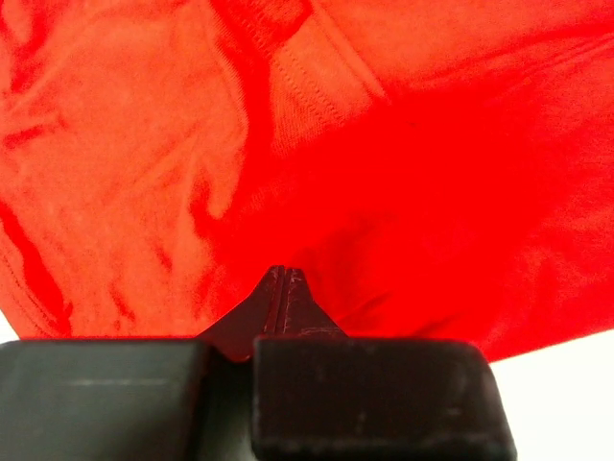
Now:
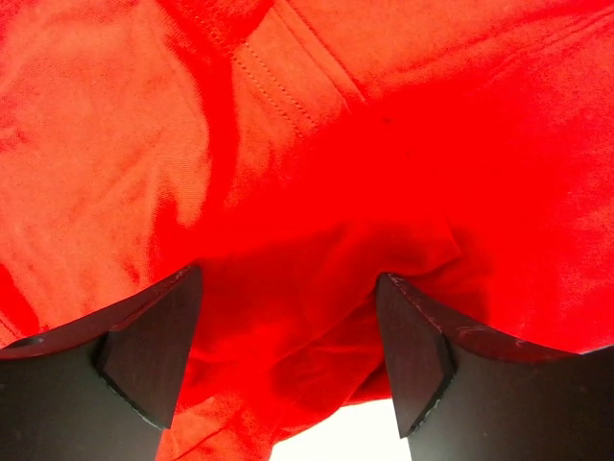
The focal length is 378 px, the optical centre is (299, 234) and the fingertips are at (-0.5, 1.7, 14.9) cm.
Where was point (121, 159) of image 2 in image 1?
[156, 147]
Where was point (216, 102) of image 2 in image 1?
[255, 99]
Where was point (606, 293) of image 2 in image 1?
[599, 287]
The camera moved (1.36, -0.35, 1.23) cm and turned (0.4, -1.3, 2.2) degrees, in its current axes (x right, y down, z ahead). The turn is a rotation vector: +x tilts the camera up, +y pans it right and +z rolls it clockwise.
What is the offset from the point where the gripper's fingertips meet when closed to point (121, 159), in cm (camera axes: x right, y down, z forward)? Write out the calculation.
Match in image 1: (156, 147)
Lens distortion: small
Corrected for the turn = (156, 147) rotated by (-0.4, 1.3, -2.2) degrees = (163, 156)
Shift in x = 163 - 121 = 42 px
Pixels from centre = 163 - 299 = -136 px
Depth = (focal length · move right - pixels from centre · move ahead) / shift = (378 · 1.36 - (-136) · 1.23) / 42 = (514.08 - (-167.28)) / 42 = 681.36 / 42 = 16.2 cm
Right of the camera = (x - centre x) · depth / focal length = (121 - 299) · 16.2 / 378 = -7.6 cm
Down from the camera = (y - centre y) · depth / focal length = (159 - 234) · 16.2 / 378 = -3.2 cm
Offset = (right, down, depth) - fingertips = (-7.6, -3.2, 16.2) - (-0.5, 1.7, 14.9) = (-7.1, -4.9, 1.3) cm
Would closing now pinch that exact spot? no
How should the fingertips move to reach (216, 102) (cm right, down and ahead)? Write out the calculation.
Match in image 1: (255, 99)
Lens distortion: small
Corrected for the turn = (255, 99) rotated by (-0.4, 1.3, -2.2) degrees = (259, 104)
Shift in x = 259 - 216 = 43 px
Pixels from centre = 259 - 299 = -40 px
Depth = (focal length · move right - pixels from centre · move ahead) / shift = (378 · 1.36 - (-40) · 1.23) / 43 = (514.08 - (-49.2)) / 43 = 563.28 / 43 = 13.1 cm
Right of the camera = (x - centre x) · depth / focal length = (216 - 299) · 13.1 / 378 = -2.9 cm
Down from the camera = (y - centre y) · depth / focal length = (102 - 234) · 13.1 / 378 = -4.6 cm
Offset = (right, down, depth) - fingertips = (-2.9, -4.6, 13.1) - (-0.5, 1.7, 14.9) = (-2.4, -6.3, -1.8) cm
Would closing now pinch that exact spot? no
